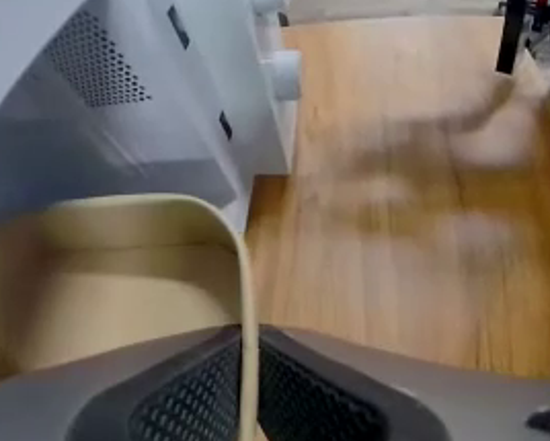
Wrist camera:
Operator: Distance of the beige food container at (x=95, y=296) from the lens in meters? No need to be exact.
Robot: 0.15 m
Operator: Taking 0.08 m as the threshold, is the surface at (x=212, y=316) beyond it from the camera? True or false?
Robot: true
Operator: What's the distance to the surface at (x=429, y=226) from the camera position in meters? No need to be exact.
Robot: 0.25 m
